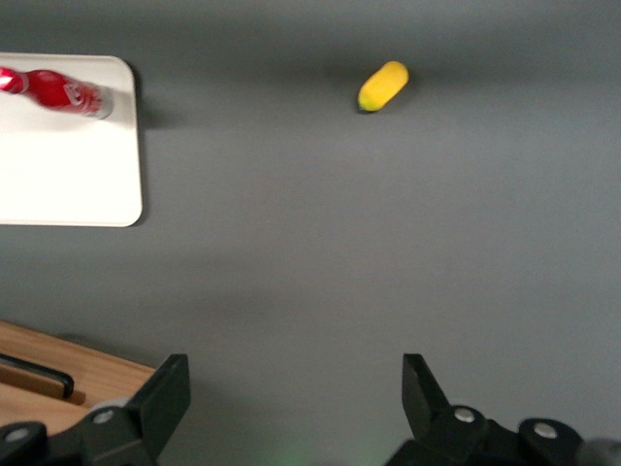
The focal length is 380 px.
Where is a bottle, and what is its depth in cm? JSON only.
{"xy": [59, 92], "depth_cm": 47.3}
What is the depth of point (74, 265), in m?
0.64
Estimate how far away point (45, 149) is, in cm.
60.5
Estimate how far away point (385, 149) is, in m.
0.61
